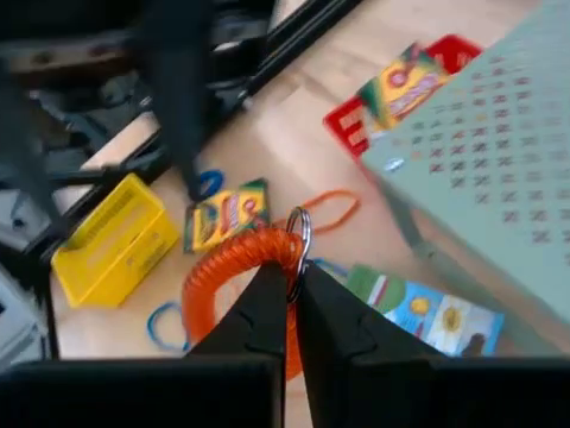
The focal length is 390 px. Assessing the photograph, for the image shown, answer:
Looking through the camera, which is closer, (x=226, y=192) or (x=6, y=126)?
(x=6, y=126)

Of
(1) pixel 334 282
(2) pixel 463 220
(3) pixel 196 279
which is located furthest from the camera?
(2) pixel 463 220

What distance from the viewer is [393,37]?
1.682 ft

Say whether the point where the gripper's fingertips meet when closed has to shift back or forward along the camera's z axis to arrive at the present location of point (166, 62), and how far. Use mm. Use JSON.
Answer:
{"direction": "forward", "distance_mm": 24}

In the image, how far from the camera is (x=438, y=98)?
25.4 centimetres

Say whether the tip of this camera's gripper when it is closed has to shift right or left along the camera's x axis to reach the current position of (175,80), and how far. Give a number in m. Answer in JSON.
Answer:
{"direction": "left", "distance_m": 0.041}

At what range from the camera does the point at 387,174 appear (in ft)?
0.80

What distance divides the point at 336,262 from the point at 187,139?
275mm

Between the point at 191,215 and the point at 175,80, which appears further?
the point at 191,215

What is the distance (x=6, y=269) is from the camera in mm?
522

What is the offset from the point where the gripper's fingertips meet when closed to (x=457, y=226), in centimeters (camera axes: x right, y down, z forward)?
(8.7, -1.1, 9.8)

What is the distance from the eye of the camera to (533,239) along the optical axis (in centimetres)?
18.9

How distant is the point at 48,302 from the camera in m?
0.54

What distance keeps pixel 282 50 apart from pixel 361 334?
57.4 cm

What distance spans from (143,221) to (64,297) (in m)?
0.16

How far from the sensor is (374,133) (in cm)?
39.8

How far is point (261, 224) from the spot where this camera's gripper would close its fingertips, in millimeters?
322

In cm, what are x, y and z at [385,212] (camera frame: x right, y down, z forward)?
(9.7, -0.2, 38.5)

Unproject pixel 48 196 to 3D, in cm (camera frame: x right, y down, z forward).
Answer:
(-6.9, -0.5, 10.7)

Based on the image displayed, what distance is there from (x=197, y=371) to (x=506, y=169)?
8.68 inches

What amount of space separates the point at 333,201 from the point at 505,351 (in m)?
0.20

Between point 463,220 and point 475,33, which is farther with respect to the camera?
point 475,33

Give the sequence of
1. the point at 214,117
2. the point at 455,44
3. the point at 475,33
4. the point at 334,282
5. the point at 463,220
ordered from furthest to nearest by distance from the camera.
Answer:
the point at 214,117 → the point at 475,33 → the point at 455,44 → the point at 463,220 → the point at 334,282

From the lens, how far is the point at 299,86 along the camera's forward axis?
1.785 ft

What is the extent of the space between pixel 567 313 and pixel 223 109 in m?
0.48

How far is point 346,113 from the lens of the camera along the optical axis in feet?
1.33

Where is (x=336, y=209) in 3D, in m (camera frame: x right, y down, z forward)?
(0.053, -0.004, 0.410)
